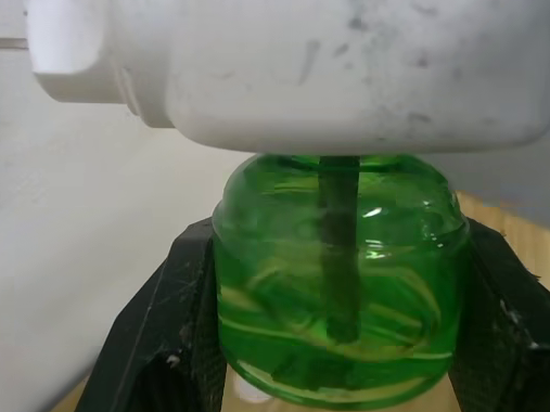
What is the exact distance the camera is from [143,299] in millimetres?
66

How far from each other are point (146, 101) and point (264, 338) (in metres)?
0.04

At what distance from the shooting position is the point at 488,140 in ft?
0.17

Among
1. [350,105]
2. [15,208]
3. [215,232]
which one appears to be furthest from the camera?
[15,208]

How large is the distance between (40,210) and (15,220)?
0.01 meters

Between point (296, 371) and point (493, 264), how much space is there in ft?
0.12

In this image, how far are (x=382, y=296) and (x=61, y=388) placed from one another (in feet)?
0.80

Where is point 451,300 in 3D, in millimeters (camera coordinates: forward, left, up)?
(66, -27, -15)

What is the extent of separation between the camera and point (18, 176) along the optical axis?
173 millimetres

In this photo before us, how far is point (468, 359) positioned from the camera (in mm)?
69

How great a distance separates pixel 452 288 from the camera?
0.07 meters

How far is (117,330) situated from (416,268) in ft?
0.14

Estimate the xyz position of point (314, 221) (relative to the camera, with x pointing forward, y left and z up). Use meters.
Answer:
(0.063, -0.006, -0.002)

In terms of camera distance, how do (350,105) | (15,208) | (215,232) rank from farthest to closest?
(15,208) → (215,232) → (350,105)

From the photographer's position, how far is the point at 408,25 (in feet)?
0.15

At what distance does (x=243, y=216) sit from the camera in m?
0.07

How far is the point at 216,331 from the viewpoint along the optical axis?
7.1cm

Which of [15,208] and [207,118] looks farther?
[15,208]

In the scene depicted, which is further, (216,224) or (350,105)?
(216,224)

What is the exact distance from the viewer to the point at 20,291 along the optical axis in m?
0.20

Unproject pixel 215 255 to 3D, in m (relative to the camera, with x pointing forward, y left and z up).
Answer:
(0.072, 0.010, -0.008)

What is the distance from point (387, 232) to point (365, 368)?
2.1 cm
